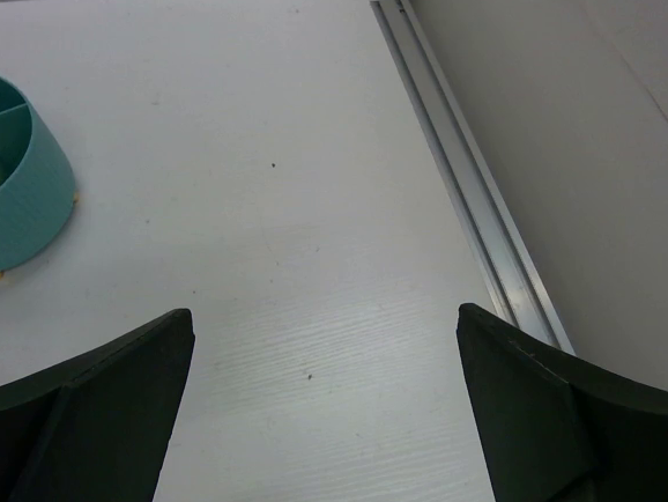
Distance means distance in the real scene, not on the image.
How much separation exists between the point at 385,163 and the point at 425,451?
26.6 centimetres

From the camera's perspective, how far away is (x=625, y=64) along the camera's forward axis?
32.8 centimetres

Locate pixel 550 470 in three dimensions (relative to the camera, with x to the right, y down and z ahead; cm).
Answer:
(4.0, 4.0, 8.2)

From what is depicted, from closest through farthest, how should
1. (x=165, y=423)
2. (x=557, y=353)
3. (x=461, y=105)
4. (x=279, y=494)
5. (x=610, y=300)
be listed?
(x=557, y=353) < (x=165, y=423) < (x=279, y=494) < (x=610, y=300) < (x=461, y=105)

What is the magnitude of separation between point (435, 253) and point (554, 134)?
0.15 metres

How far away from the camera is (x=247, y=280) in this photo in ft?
1.29

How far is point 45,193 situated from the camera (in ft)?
1.17

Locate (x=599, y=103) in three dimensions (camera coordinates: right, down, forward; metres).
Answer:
(0.210, -0.117, 0.356)

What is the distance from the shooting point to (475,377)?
0.13m

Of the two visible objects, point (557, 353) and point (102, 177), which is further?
point (102, 177)

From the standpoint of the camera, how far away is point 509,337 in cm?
10.9

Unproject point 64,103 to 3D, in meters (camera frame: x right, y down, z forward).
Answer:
(-0.274, -0.149, 0.465)

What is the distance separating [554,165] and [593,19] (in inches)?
4.78

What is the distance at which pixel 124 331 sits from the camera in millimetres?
368

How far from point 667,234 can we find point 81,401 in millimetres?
370

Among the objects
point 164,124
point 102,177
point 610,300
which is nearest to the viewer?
point 610,300

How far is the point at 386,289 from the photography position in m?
0.40

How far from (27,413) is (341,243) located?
0.35 metres

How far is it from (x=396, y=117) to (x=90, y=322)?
0.35 meters

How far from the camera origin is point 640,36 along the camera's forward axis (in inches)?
12.29

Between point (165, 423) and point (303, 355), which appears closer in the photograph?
point (165, 423)

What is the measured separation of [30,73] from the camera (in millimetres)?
479

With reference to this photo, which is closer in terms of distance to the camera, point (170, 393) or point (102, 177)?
point (170, 393)
